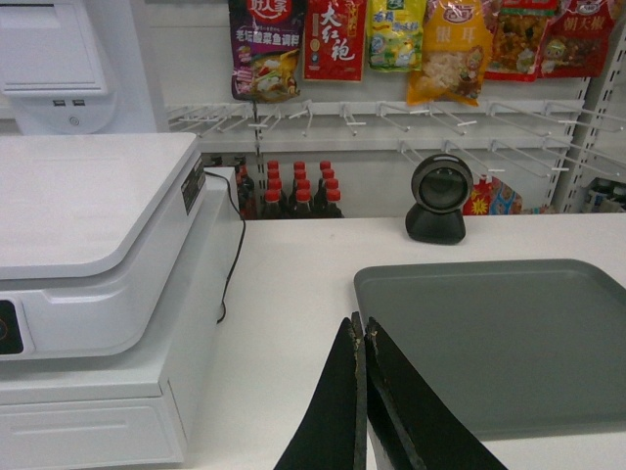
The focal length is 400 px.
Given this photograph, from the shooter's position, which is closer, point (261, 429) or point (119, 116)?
point (261, 429)

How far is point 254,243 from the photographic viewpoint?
0.636m

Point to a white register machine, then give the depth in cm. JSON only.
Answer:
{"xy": [89, 284], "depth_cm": 24.5}

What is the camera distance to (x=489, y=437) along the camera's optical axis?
1.140ft

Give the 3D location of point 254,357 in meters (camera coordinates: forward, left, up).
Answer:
(0.426, 0.074, -0.124)

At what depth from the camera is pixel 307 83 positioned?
99.5 cm

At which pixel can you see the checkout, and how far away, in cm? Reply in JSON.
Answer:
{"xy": [285, 324], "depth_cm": 47.3}

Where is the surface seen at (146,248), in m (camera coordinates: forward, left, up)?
(0.289, 0.130, -0.004)

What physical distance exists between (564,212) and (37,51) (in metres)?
1.346

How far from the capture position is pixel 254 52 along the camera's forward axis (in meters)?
0.918

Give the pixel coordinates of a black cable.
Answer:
(236,259)

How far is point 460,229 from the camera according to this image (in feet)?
2.065

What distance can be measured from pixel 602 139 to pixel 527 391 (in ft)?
3.432

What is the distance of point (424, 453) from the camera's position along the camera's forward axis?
0.062 meters

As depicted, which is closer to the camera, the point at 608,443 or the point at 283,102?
the point at 608,443

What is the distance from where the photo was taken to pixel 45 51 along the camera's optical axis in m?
0.466

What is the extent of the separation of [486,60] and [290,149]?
1.748 feet

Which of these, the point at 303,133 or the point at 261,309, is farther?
the point at 303,133

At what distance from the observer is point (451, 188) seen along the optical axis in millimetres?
606

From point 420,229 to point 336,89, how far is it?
539 millimetres
